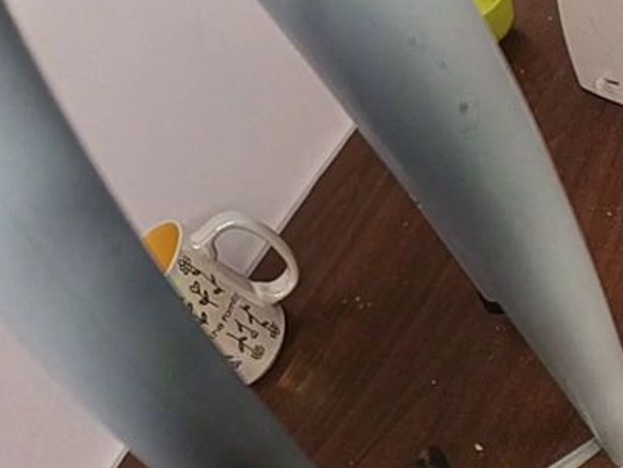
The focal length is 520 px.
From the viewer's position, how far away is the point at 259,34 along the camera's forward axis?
0.487m

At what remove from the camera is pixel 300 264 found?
0.451 metres

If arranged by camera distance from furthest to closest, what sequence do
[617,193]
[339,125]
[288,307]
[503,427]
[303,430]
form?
[339,125], [288,307], [303,430], [617,193], [503,427]

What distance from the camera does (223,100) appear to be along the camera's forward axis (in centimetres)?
48.0

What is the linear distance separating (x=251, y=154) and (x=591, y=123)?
1.029 ft

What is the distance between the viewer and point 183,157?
46.9 centimetres

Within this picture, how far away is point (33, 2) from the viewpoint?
14.48 inches

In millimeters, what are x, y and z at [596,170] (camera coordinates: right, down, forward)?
(188, -41, 306)

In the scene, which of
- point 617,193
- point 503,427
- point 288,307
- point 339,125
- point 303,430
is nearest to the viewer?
point 503,427

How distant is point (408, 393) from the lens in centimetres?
30.5

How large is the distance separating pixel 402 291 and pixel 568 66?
9.21 inches

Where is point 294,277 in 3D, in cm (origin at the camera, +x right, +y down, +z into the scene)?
(-1.3, 3.3, 39.3)

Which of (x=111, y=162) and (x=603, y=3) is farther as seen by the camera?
(x=111, y=162)

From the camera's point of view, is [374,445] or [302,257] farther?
[302,257]

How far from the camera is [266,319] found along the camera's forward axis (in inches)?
15.22

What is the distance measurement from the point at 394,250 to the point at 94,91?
28.7 cm

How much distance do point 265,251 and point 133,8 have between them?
0.267 metres

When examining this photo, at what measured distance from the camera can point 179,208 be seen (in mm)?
475

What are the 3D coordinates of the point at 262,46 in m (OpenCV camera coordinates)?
(-0.050, -0.184, 0.491)

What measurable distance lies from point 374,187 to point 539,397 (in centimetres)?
24.7

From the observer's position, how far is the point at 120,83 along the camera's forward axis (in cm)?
42.5

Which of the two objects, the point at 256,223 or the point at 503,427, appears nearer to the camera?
the point at 503,427

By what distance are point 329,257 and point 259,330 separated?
0.298 feet
